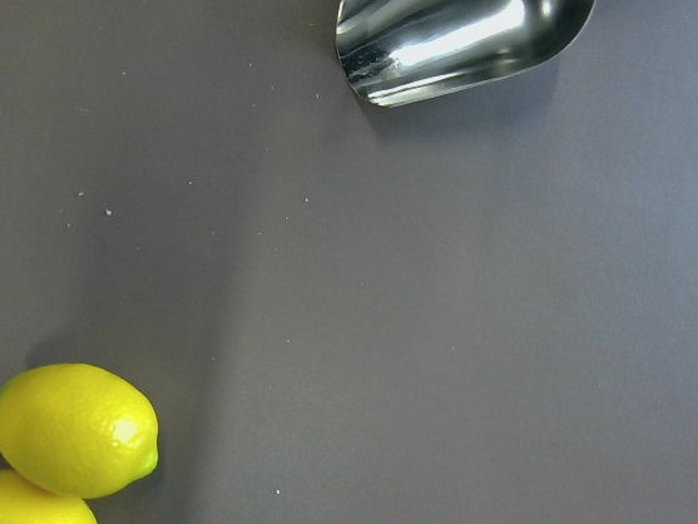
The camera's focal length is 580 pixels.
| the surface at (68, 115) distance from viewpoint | 34.8 cm |
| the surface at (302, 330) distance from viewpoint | 36.0 cm |
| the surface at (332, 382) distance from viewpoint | 36.3 cm |
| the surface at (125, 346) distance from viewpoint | 35.8 cm |
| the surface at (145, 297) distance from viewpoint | 35.7 cm |
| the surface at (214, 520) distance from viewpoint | 36.7 cm |
